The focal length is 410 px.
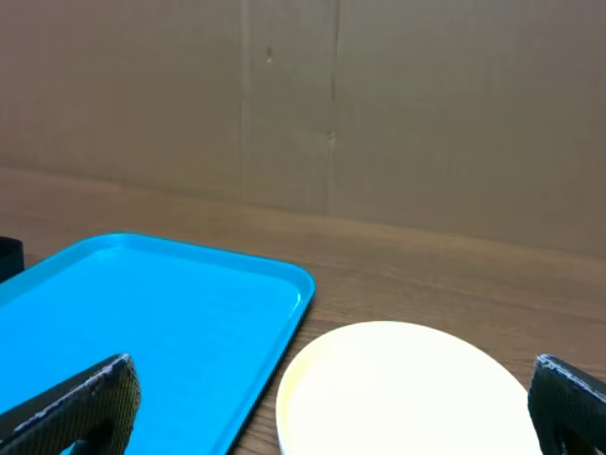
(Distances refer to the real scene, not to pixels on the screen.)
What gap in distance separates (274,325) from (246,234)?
8.23 inches

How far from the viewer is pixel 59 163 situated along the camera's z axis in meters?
0.797

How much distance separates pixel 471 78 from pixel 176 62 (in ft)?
1.447

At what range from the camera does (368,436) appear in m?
0.285

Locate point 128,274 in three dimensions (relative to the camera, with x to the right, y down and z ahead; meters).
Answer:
(-0.195, 0.053, 0.475)

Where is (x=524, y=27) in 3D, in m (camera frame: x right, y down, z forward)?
(0.274, -0.248, 0.483)

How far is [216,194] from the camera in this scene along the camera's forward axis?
710mm

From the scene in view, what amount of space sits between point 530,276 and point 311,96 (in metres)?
0.386

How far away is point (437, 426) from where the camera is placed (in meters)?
0.292

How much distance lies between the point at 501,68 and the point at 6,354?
0.610 metres

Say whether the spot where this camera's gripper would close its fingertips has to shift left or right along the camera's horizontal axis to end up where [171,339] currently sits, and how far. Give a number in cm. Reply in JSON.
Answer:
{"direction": "left", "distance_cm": 12.5}

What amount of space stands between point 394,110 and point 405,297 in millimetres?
271

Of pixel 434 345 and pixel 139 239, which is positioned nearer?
pixel 434 345

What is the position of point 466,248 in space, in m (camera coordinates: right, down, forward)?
(0.229, 0.029, 0.557)

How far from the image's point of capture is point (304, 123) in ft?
2.023

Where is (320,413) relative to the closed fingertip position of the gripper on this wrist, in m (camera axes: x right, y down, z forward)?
(0.006, 0.102, 0.205)

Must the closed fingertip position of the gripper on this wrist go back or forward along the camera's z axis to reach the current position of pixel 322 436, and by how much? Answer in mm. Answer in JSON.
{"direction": "forward", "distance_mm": 189}

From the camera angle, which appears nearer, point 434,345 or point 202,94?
point 434,345

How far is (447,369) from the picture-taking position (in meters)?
0.328

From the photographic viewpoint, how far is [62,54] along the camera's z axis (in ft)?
2.326

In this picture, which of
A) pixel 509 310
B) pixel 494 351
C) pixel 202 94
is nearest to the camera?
pixel 494 351

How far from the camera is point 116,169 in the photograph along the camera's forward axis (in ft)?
2.490

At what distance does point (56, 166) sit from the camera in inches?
31.52

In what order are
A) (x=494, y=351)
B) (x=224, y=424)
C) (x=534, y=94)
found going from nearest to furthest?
(x=224, y=424), (x=494, y=351), (x=534, y=94)

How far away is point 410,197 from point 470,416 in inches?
14.25

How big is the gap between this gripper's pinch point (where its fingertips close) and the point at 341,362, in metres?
0.254
